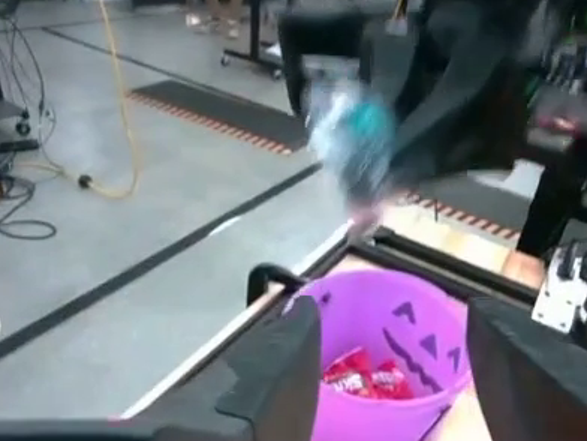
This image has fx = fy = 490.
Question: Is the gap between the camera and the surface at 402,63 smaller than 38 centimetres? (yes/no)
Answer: yes

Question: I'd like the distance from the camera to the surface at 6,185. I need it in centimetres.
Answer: 253.9 centimetres

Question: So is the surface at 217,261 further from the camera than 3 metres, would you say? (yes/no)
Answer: no

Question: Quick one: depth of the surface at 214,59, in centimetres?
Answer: 469.6 centimetres

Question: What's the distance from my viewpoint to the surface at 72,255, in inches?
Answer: 82.5 inches

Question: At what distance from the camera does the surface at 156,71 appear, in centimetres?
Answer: 423.6 centimetres

